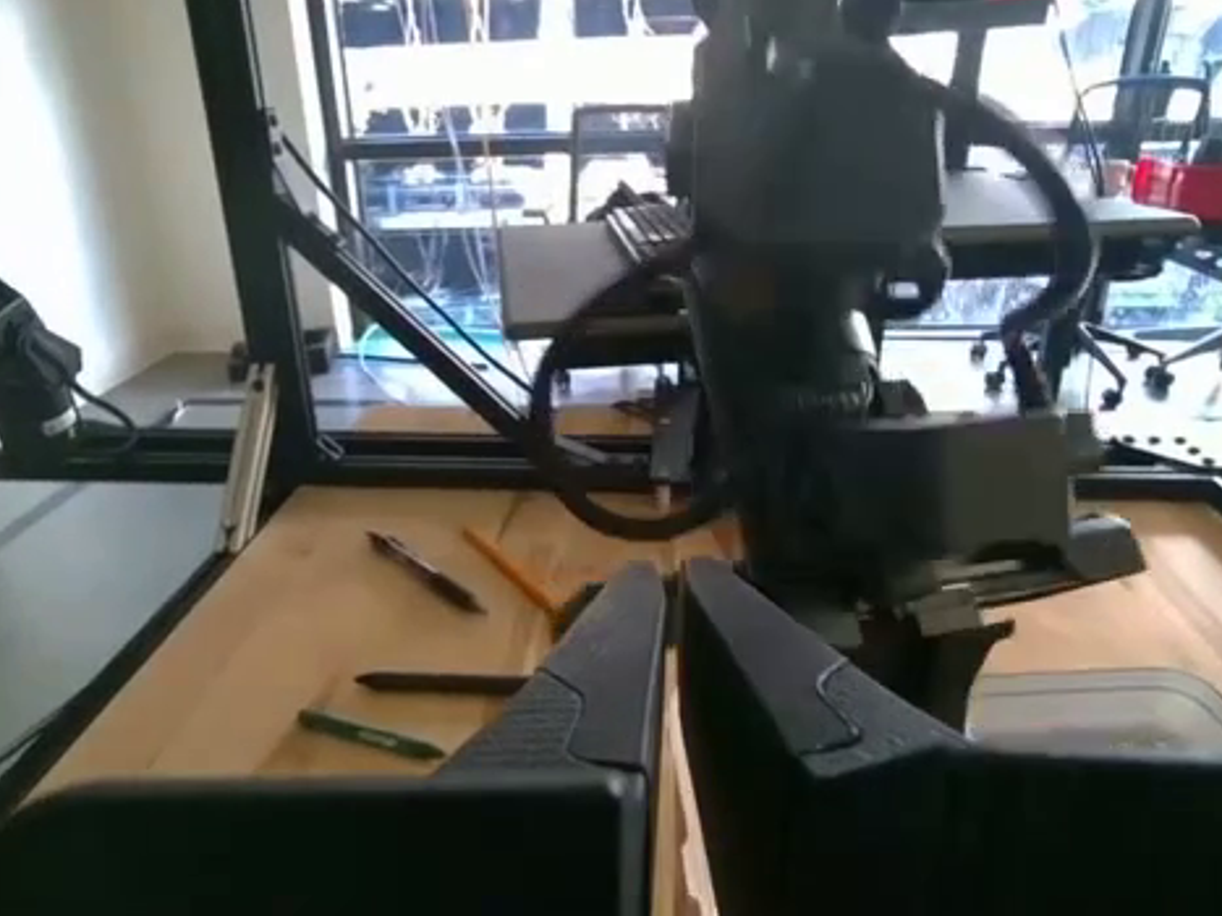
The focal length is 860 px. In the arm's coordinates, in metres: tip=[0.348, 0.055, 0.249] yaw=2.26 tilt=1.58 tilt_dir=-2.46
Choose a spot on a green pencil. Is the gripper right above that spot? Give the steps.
Green pencil: pixel (317, 721)
Going straight down, the gripper lands: below the picture
Error right in the picture ≈ -0.156 m
Error up in the picture ≈ 0.280 m
Picture right, in the arm's axes = (cos(yaw), sin(yaw)) = (cos(2.26), sin(2.26)) = (-0.636, 0.772)
Picture up, in the arm's axes = (-sin(yaw), cos(yaw)) = (-0.772, -0.636)
Move = error right × picture right + error up × picture up = -0.156 × (-0.636, 0.772) + 0.280 × (-0.772, -0.636) = (-0.117, -0.299) m
New position = tip + move = (0.348, 0.055) + (-0.117, -0.299) = (0.231, -0.244) m
Length of the move = √((-0.117)² + (-0.299)²) = 0.321 m
Lined up (within 0.02 m)? 0.321 ≥ 0.02, so no
